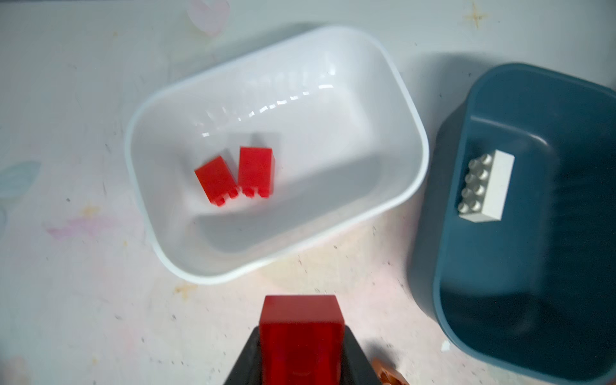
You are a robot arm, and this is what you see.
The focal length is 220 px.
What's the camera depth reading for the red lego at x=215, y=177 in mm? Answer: 227
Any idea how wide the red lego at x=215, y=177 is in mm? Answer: 32
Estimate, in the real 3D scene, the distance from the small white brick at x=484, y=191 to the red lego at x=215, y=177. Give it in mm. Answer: 278
